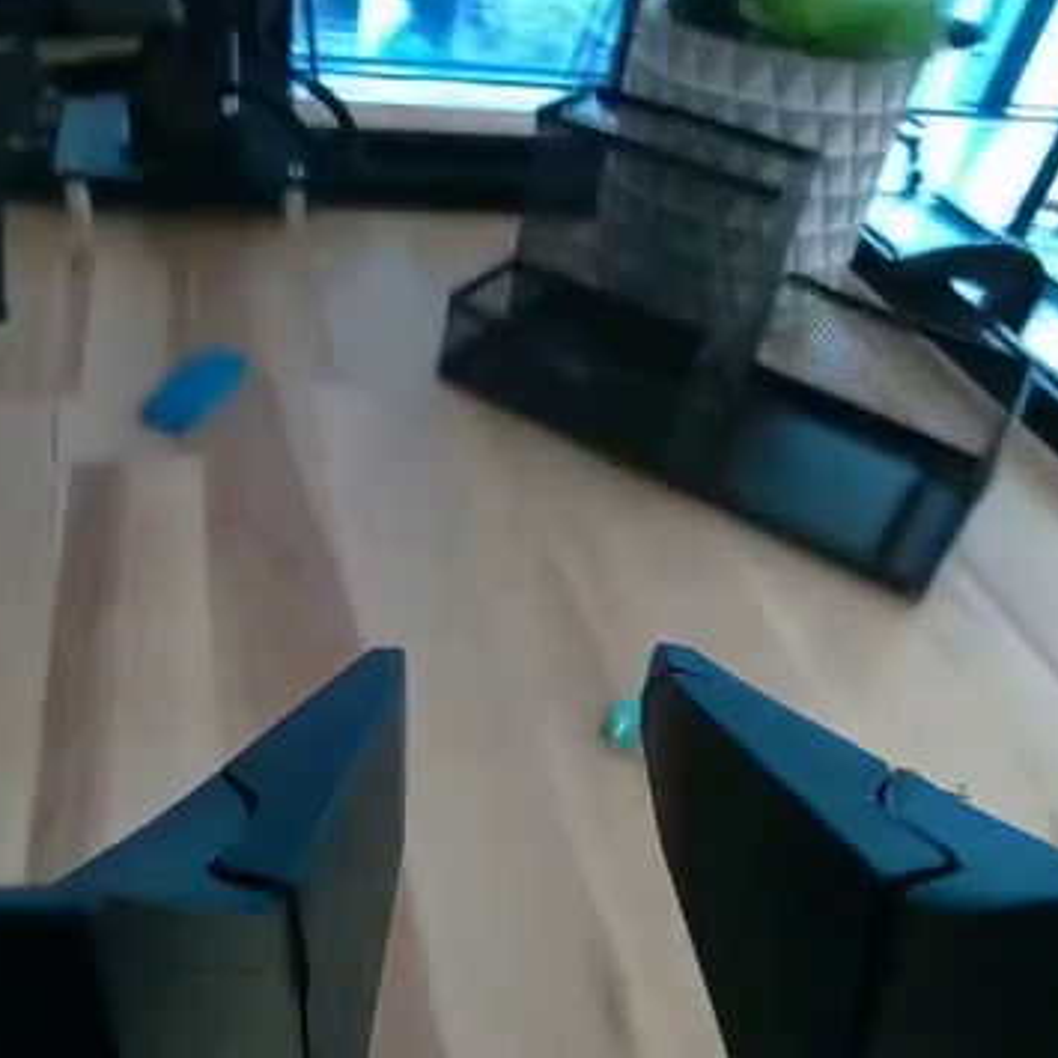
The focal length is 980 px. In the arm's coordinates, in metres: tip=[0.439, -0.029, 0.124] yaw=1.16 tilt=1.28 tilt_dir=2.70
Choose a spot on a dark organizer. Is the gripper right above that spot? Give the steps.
Dark organizer: at (728, 403)
Going straight down, the gripper lands: below the picture
Gap right in the picture ≈ 0.116 m
Gap up in the picture ≈ 0.271 m
Picture right, in the arm's axes = (cos(yaw), sin(yaw)) = (cos(1.16), sin(1.16)) = (0.399, 0.917)
Picture up, in the arm's axes = (-sin(yaw), cos(yaw)) = (-0.917, 0.399)
Move = gap right × picture right + gap up × picture up = 0.116 × (0.399, 0.917) + 0.271 × (-0.917, 0.399) = (-0.202, 0.215) m
Target = tip + move = (0.439, -0.029) + (-0.202, 0.215) = (0.237, 0.186) m
Length of the move = √((-0.202)² + 0.215²) = 0.295 m
Lined up (within 0.02 m)? 0.295 ≥ 0.02, so no
